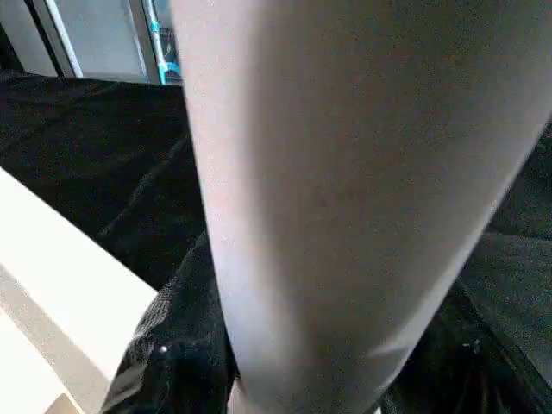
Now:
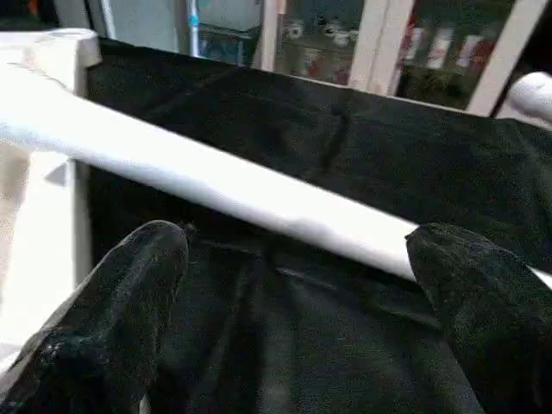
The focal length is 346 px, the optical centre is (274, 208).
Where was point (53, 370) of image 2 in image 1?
on the gripper
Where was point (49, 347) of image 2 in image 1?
on the gripper
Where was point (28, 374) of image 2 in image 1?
on the gripper
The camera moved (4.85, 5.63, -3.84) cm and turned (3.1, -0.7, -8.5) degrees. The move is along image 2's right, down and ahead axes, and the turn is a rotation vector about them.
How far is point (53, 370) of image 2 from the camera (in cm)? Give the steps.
Match in image 1: it moves with the camera, so can't triangulate
Depth by eye ~ 5.3 cm
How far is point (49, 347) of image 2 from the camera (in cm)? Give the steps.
Match in image 1: it moves with the camera, so can't triangulate
Depth by eye ~ 5.4 cm
